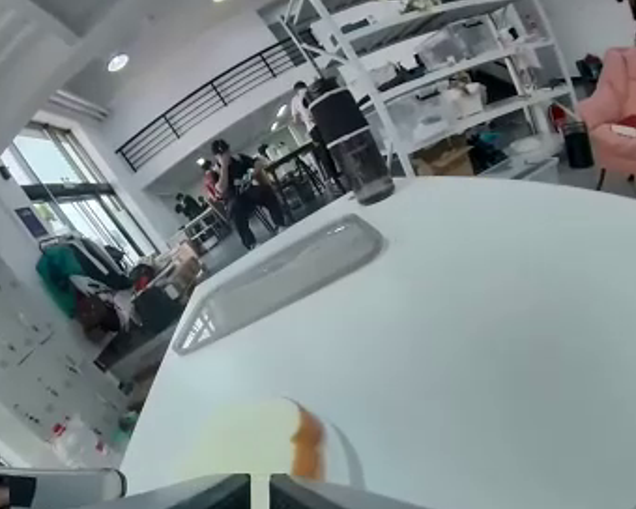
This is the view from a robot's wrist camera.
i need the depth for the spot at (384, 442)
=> approx. 14 cm
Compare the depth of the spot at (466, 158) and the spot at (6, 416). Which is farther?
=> the spot at (466, 158)
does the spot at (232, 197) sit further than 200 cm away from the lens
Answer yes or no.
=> yes
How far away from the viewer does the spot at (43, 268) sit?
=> approx. 216 cm
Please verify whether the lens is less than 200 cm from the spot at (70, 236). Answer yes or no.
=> no
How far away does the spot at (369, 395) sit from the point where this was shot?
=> approx. 17 cm
